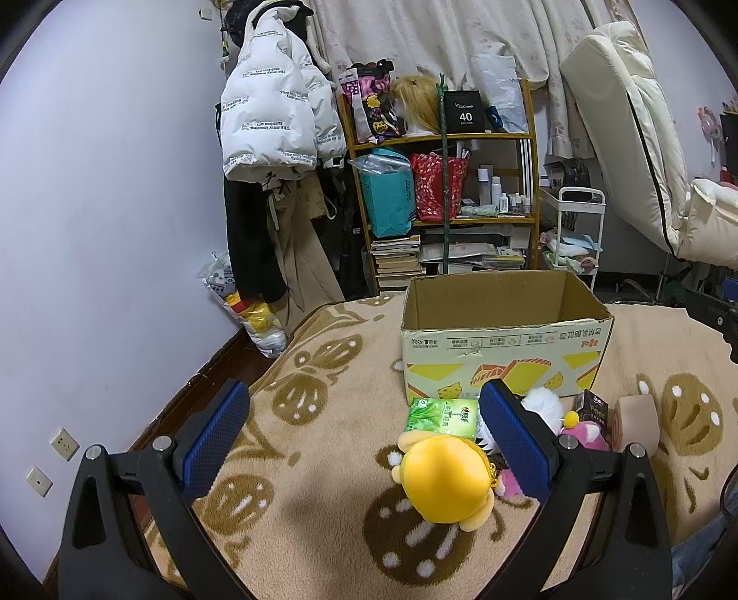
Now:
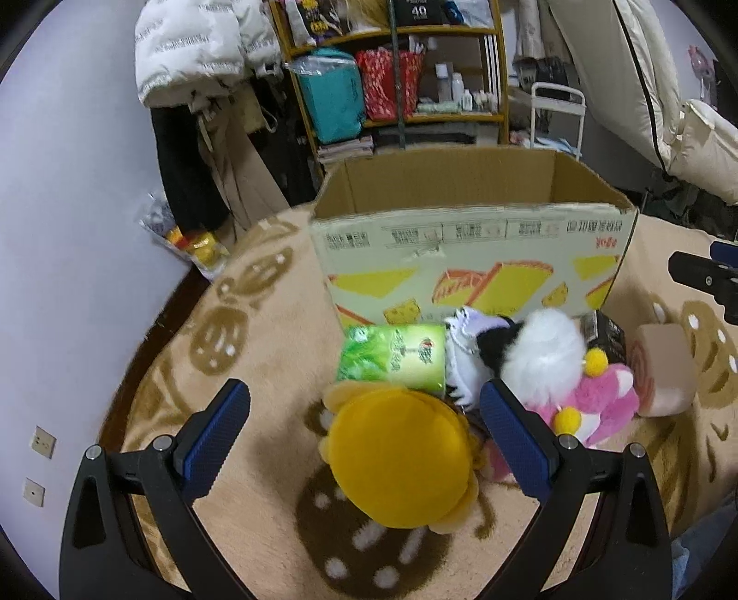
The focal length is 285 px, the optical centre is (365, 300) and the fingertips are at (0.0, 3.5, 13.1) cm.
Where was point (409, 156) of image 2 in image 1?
[460, 278]
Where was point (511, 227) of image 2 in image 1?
[523, 339]
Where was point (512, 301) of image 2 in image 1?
[522, 385]
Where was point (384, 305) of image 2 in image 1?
[439, 385]
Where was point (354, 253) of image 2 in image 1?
[426, 351]
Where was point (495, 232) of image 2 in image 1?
[513, 342]
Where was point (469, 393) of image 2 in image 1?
[491, 443]
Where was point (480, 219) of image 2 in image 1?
[504, 335]
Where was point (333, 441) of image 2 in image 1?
[403, 466]
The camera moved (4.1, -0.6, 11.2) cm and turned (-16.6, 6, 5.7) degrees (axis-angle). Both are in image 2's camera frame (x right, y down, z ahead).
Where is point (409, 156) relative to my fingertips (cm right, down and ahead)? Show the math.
Same point in image 1: (460, 278)
Lens distortion: too large to triangulate
Depth: about 26.2 cm
Right of the camera: about 4.5 cm
Down from the camera: about -14.8 cm
Offset = (right, down, depth) - fingertips = (4.5, -14.8, 26.2) - (0.0, 3.5, 13.1) = (4.5, -18.3, 13.1) cm
Would the fingertips close on that exact spot? no
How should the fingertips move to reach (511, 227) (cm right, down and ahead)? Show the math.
Same point in image 1: (523, 339)
Lens distortion: too large to triangulate
Depth: about 15.7 cm
Right of the camera: about 9.1 cm
Down from the camera: about -4.6 cm
Offset = (right, down, depth) - fingertips = (9.1, -4.6, 15.7) - (0.0, 3.5, 13.1) = (9.1, -8.1, 2.6) cm
Would the fingertips close on that exact spot? no
